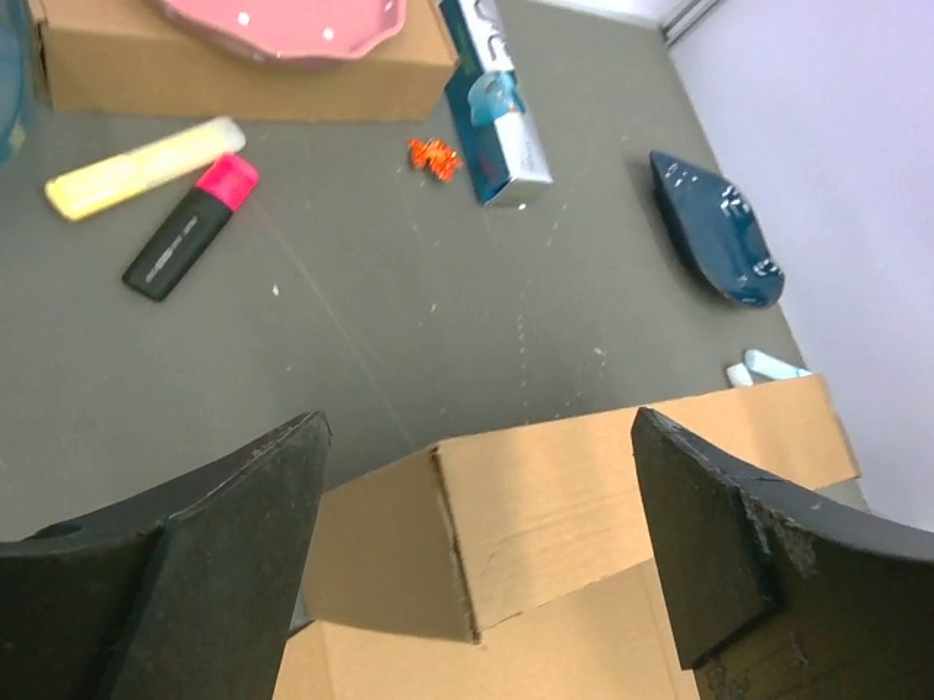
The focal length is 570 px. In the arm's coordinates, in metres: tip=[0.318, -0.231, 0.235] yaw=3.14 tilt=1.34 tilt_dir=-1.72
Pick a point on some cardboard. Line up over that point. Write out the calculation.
Cardboard: at (472, 533)
Where the gripper would land: (280, 521)
Offset right in the picture ≈ 0.022 m
Offset up in the picture ≈ -0.022 m
Picture right, in the arm's axes = (cos(yaw), sin(yaw)) = (cos(3.14), sin(3.14)) = (-1.000, 0.002)
Picture up, in the arm's axes = (-sin(yaw), cos(yaw)) = (-0.002, -1.000)
Move = offset right * picture right + offset up * picture up = 0.022 * (-1.000, 0.002) + (-0.022) * (-0.002, -1.000) = (-0.022, 0.022) m
Target = tip + move = (0.318, -0.231) + (-0.022, 0.022) = (0.296, -0.209) m
Length of the move = sqrt((-0.022)^2 + 0.022^2) = 0.031 m
Lined up before moving (within 0.02 m)? 0.031 >= 0.02, so no
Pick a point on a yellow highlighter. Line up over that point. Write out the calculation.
Yellow highlighter: at (92, 188)
Where the gripper would land: (280, 521)
Offset right in the picture ≈ -0.130 m
Offset up in the picture ≈ 0.164 m
Picture right, in the arm's axes = (cos(yaw), sin(yaw)) = (cos(3.14), sin(3.14)) = (-1.000, 0.002)
Picture up, in the arm's axes = (-sin(yaw), cos(yaw)) = (-0.002, -1.000)
Move = offset right * picture right + offset up * picture up = -0.130 * (-1.000, 0.002) + 0.164 * (-0.002, -1.000) = (0.130, -0.164) m
Target = tip + move = (0.318, -0.231) + (0.130, -0.164) = (0.448, -0.395) m
Length of the move = sqrt(0.130^2 + (-0.164)^2) = 0.209 m
Lined up before moving (within 0.02 m)? 0.209 >= 0.02, so no
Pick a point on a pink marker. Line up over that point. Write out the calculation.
Pink marker: at (222, 190)
Where the gripper would land: (280, 521)
Offset right in the picture ≈ -0.067 m
Offset up in the picture ≈ 0.189 m
Picture right, in the arm's axes = (cos(yaw), sin(yaw)) = (cos(3.14), sin(3.14)) = (-1.000, 0.002)
Picture up, in the arm's axes = (-sin(yaw), cos(yaw)) = (-0.002, -1.000)
Move = offset right * picture right + offset up * picture up = -0.067 * (-1.000, 0.002) + 0.189 * (-0.002, -1.000) = (0.067, -0.189) m
Target = tip + move = (0.318, -0.231) + (0.067, -0.189) = (0.385, -0.420) m
Length of the move = sqrt(0.067^2 + (-0.189)^2) = 0.201 m
Lined up before moving (within 0.02 m)? 0.201 >= 0.02, so no
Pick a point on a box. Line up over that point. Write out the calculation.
Box: at (111, 57)
Where the gripper would land: (280, 521)
Offset right in the picture ≈ -0.135 m
Offset up in the picture ≈ 0.228 m
Picture right, in the arm's axes = (cos(yaw), sin(yaw)) = (cos(3.14), sin(3.14)) = (-1.000, 0.002)
Picture up, in the arm's axes = (-sin(yaw), cos(yaw)) = (-0.002, -1.000)
Move = offset right * picture right + offset up * picture up = -0.135 * (-1.000, 0.002) + 0.228 * (-0.002, -1.000) = (0.135, -0.228) m
Target = tip + move = (0.318, -0.231) + (0.135, -0.228) = (0.453, -0.459) m
Length of the move = sqrt(0.135^2 + (-0.228)^2) = 0.265 m
Lined up before moving (within 0.02 m)? 0.265 >= 0.02, so no
